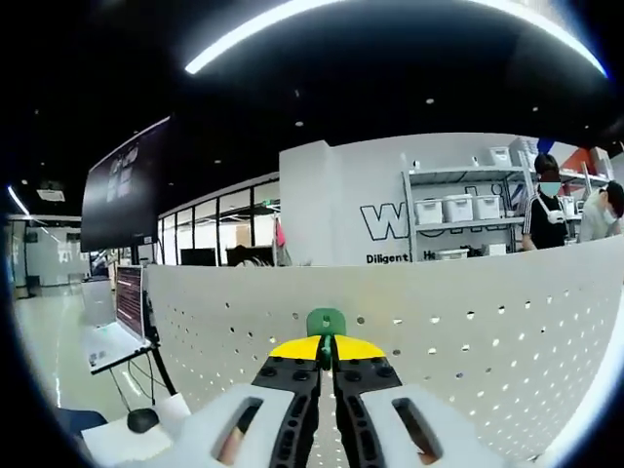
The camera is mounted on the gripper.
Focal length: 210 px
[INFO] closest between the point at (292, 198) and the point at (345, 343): The point at (345, 343)
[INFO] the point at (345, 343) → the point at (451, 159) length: 9.5 feet
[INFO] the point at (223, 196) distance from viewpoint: 13.1 feet
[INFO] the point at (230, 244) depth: 13.0 feet
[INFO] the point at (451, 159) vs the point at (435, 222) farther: The point at (451, 159)
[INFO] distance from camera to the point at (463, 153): 6.9 feet
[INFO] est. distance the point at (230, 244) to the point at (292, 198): 6.6 feet
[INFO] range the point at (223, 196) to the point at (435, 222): 13.1 feet
